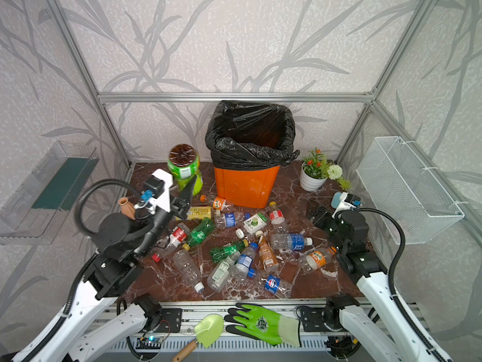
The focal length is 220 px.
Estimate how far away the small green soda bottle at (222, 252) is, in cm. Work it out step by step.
Physical size ≈ 10.5 cm
Edges: (208, 255), (236, 250)
Apparent size = √((236 − 208)² + (255 − 250)²) = 28 px
Distance from the camera = focal length × physical size / apparent size = 220 × 10.5 / 28 = 82.5 cm
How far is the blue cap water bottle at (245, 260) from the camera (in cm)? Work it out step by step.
Physical size ≈ 16.1 cm
Edges: (236, 278), (254, 242)
Apparent size = √((254 − 236)² + (278 − 242)²) = 40 px
Distance from the camera = focal length × physical size / apparent size = 220 × 16.1 / 40 = 88.6 cm
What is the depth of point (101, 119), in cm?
101.8
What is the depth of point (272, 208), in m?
1.018
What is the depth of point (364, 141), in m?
1.068
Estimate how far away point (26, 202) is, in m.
0.643
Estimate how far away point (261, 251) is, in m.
0.862
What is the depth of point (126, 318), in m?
0.597
